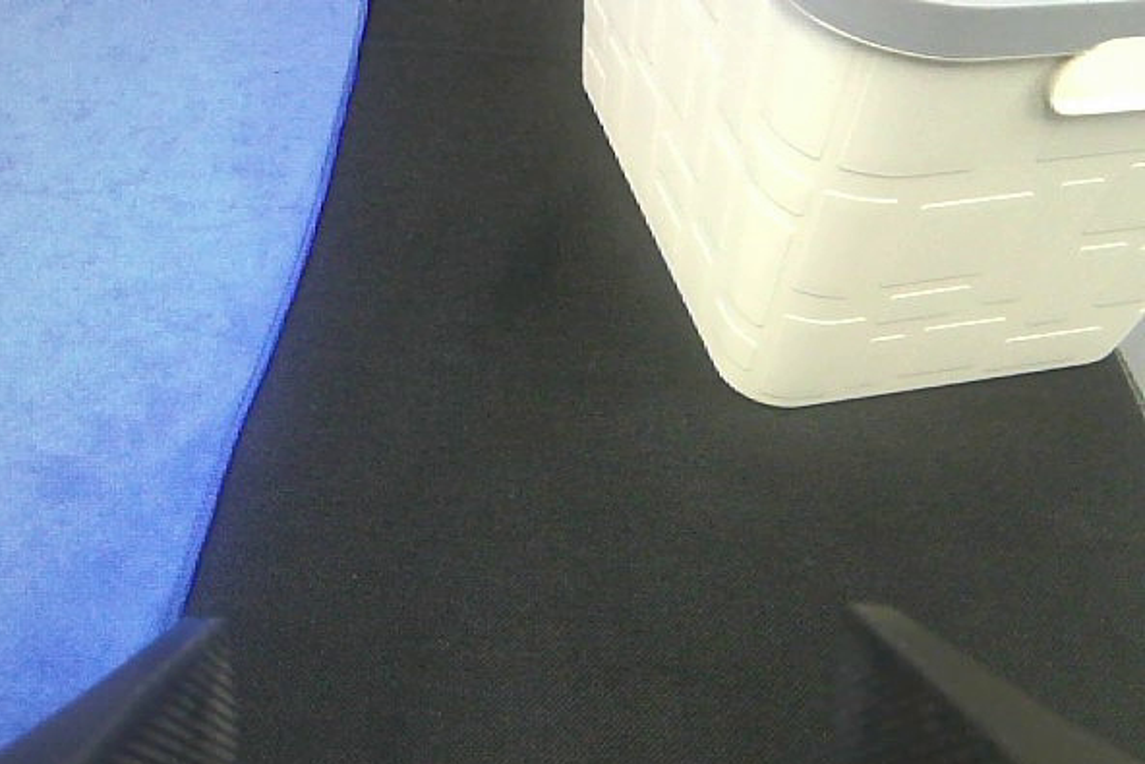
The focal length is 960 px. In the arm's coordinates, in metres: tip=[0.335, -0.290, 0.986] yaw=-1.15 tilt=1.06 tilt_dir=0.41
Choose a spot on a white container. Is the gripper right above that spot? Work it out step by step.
White container: at (880, 211)
Going straight down, the gripper lands: below the picture
Gap right in the picture: about 0.139 m
Gap up in the picture: about 0.240 m
Picture right, in the arm's axes = (cos(yaw), sin(yaw)) = (cos(-1.15), sin(-1.15)) = (0.408, -0.913)
Picture up, in the arm's axes = (-sin(yaw), cos(yaw)) = (0.913, 0.408)
Move = gap right * picture right + gap up * picture up = 0.139 * (0.408, -0.913) + 0.240 * (0.913, 0.408) = (0.276, -0.029) m
Target = tip + move = (0.335, -0.290) + (0.276, -0.029) = (0.611, -0.319) m
Distance to move = sqrt(0.276^2 + (-0.029)^2) = 0.278 m
Lined up (within 0.02 m)? 0.278 >= 0.02, so no
